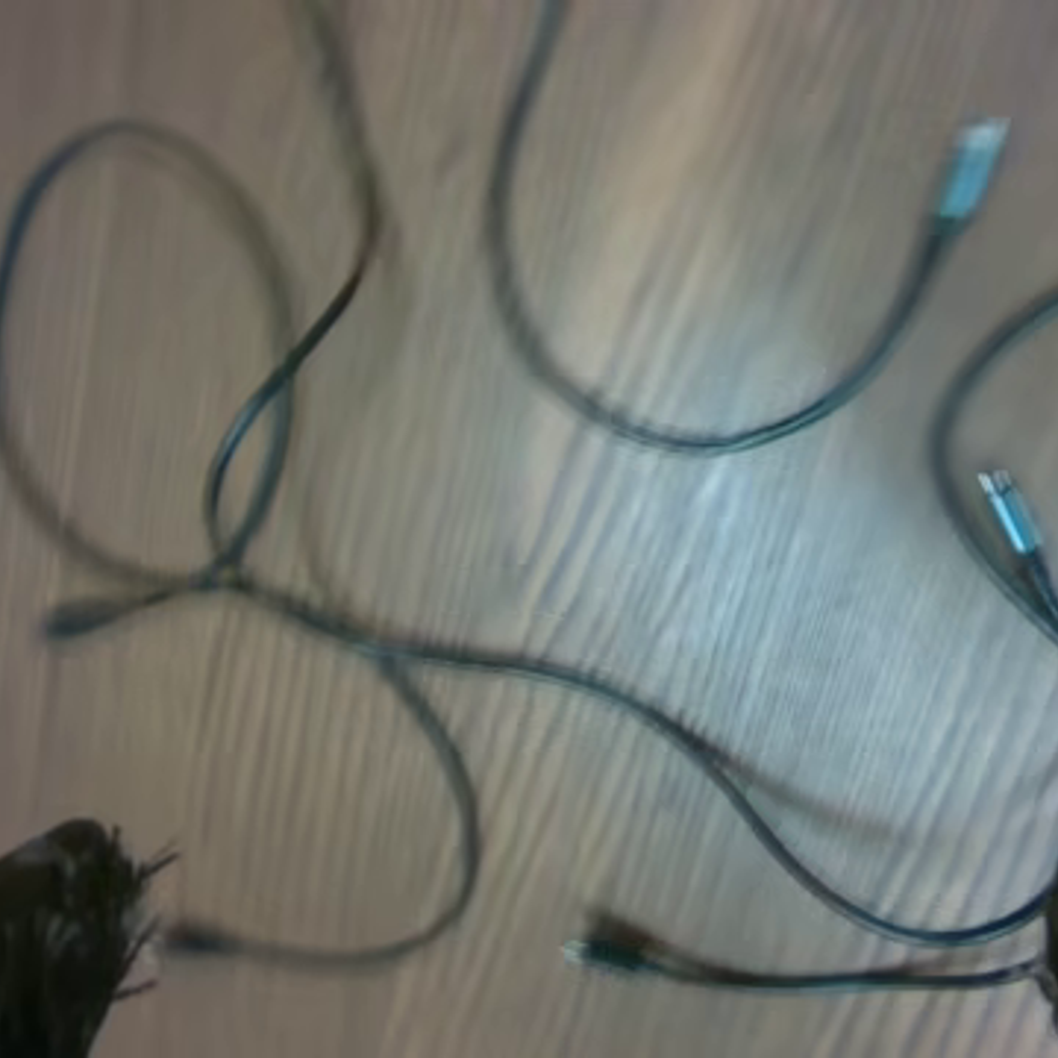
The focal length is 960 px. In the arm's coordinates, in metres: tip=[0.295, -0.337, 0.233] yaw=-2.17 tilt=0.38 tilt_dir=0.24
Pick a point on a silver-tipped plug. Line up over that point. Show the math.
Silver-tipped plug: pixel (980, 136)
Spot straight below the gripper: (811, 510)
Offset right in the picture ≈ 0.046 m
Offset up in the picture ≈ 0.116 m
Picture right, in the arm's axes = (cos(yaw), sin(yaw)) = (cos(-2.17), sin(-2.17)) = (-0.564, -0.826)
Picture up, in the arm's axes = (-sin(yaw), cos(yaw)) = (0.826, -0.564)
Move = offset right · picture right + offset up · picture up = 0.046 · (-0.564, -0.826) + 0.116 · (0.826, -0.564) = (0.070, -0.103) m
Goal = tip + move = (0.295, -0.337) + (0.070, -0.103) = (0.365, -0.440) m
Distance to move = √(0.070² + (-0.103)²) = 0.125 m
Lined up already (within 0.02 m)? 0.125 ≥ 0.02, so no
